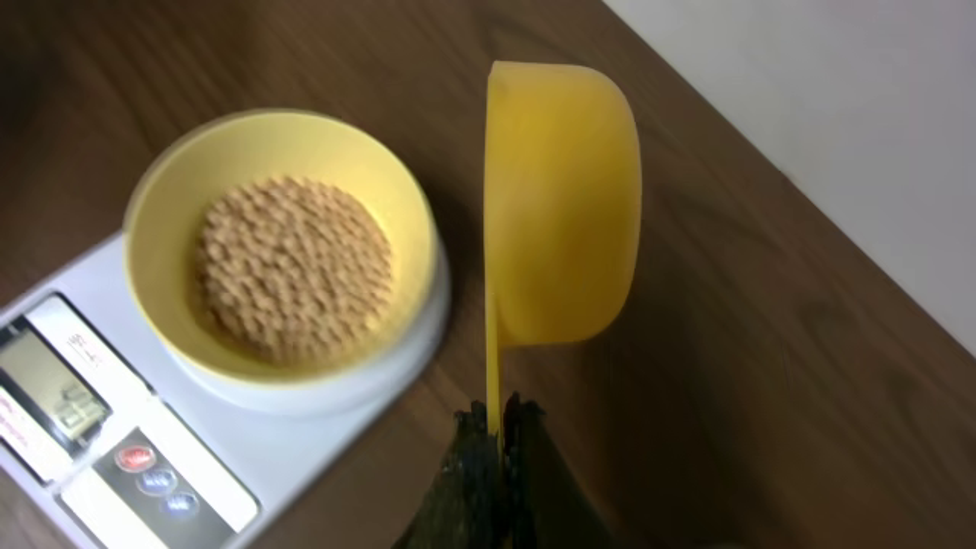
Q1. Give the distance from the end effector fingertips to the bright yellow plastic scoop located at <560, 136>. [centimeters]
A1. 6.3cm

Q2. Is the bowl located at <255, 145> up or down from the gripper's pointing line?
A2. Up

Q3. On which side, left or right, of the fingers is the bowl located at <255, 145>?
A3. Left

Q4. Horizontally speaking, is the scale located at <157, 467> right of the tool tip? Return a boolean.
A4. False

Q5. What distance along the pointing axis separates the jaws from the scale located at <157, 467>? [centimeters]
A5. 9.2cm

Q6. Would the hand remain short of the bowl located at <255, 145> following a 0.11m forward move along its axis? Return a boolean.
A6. True

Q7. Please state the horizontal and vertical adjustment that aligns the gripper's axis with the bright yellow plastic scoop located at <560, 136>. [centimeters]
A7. Right 1.5cm and up 5.5cm

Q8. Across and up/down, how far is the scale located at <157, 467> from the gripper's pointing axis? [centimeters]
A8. Left 14.8cm and down 10.1cm

